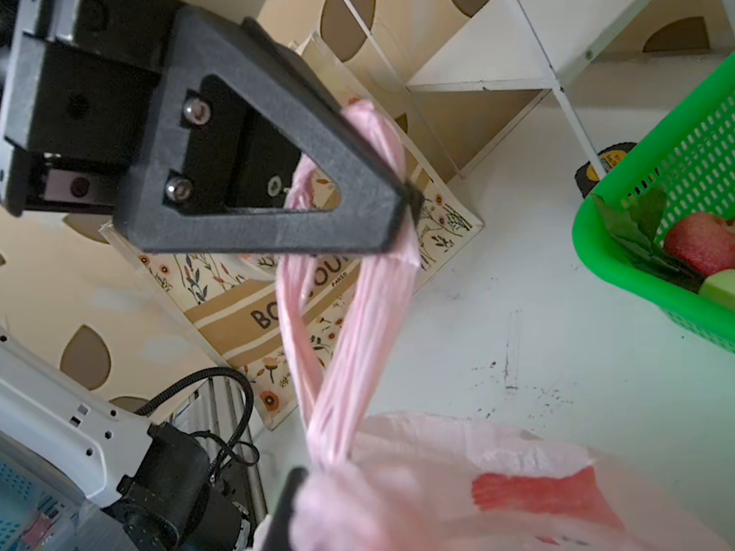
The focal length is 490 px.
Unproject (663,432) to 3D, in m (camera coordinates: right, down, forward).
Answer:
(0.199, 0.097, 0.369)

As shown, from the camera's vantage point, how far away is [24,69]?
11.6 cm

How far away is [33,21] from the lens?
111mm

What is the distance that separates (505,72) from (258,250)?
45.0 centimetres

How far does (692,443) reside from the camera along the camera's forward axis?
35.6 centimetres

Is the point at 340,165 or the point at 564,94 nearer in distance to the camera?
the point at 340,165

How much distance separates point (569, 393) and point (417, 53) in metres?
0.534

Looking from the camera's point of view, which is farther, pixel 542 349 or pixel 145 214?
pixel 542 349

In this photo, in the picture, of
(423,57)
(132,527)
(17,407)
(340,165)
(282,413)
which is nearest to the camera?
(340,165)

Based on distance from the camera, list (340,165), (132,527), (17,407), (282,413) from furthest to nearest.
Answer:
(282,413) → (132,527) → (17,407) → (340,165)

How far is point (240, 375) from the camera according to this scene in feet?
1.941

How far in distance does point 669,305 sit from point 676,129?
0.164 metres

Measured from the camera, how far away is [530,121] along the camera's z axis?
743 mm

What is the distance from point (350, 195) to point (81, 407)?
15.61 inches

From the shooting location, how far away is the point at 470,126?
775 mm

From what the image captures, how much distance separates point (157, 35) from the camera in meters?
0.123

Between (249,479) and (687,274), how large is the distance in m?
0.472

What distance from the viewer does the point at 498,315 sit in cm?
52.8

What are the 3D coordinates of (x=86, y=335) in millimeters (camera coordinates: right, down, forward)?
(-422, 82, 717)

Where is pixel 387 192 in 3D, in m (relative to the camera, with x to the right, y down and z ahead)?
(0.004, -0.018, 0.111)

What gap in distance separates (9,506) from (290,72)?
0.932m

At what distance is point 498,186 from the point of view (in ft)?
2.233
